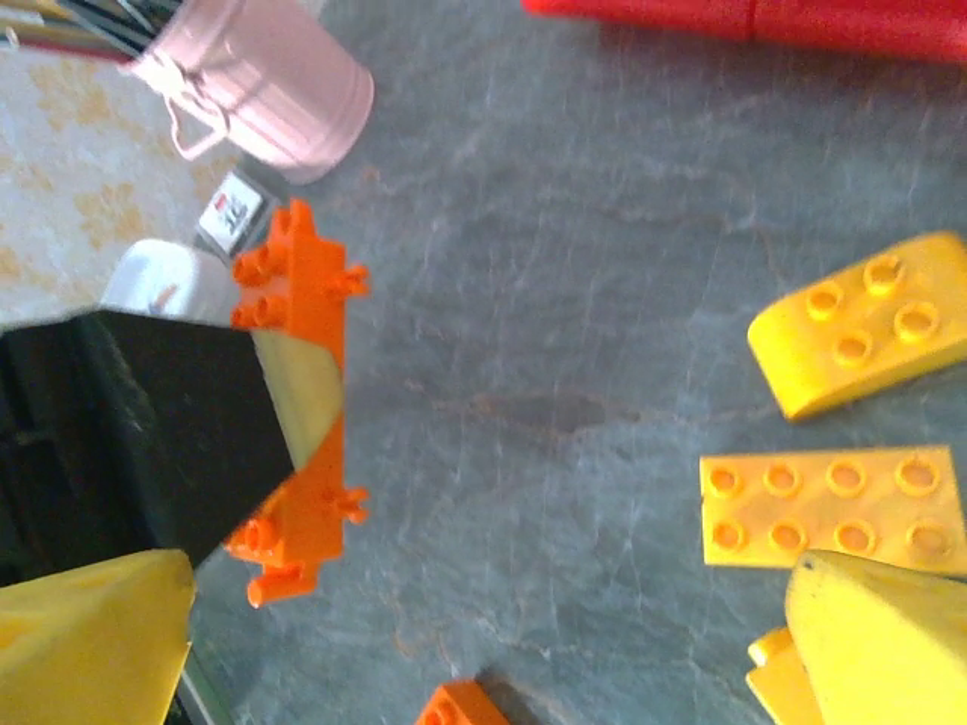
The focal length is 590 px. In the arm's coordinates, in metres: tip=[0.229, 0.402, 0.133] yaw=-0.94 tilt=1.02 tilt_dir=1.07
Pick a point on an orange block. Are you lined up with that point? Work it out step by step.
Orange block: pixel (458, 703)
Where the gripper would land if lowered vertically: (706, 599)
Gap right in the picture ≈ -0.080 m
Gap up in the picture ≈ -0.030 m
Picture right, in the arm's axes = (cos(yaw), sin(yaw)) = (cos(-0.94), sin(-0.94)) = (0.590, -0.808)
Picture up, in the arm's axes = (-sin(yaw), cos(yaw)) = (0.808, 0.590)
Move = gap right * picture right + gap up * picture up = -0.080 * (0.590, -0.808) + (-0.030) * (0.808, 0.590) = (-0.071, 0.047) m
Goal = tip + move = (0.229, 0.402) + (-0.071, 0.047) = (0.158, 0.449) m
Distance to move = sqrt((-0.071)^2 + 0.047^2) = 0.085 m
Lined up (within 0.02 m)? 0.085 >= 0.02, so no
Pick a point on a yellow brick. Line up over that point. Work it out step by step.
Yellow brick: pixel (881, 323)
Where the gripper would land if lowered vertically: (706, 599)
Gap right in the picture ≈ 0.065 m
Gap up in the picture ≈ 0.068 m
Picture right, in the arm's axes = (cos(yaw), sin(yaw)) = (cos(-0.94), sin(-0.94)) = (0.590, -0.808)
Picture up, in the arm's axes = (-sin(yaw), cos(yaw)) = (0.808, 0.590)
Move = gap right * picture right + gap up * picture up = 0.065 * (0.590, -0.808) + 0.068 * (0.808, 0.590) = (0.093, -0.012) m
Goal = tip + move = (0.229, 0.402) + (0.093, -0.012) = (0.322, 0.390) m
Distance to move = sqrt(0.093^2 + (-0.012)^2) = 0.094 m
Lined up before the move (within 0.02 m)? 0.094 >= 0.02, so no
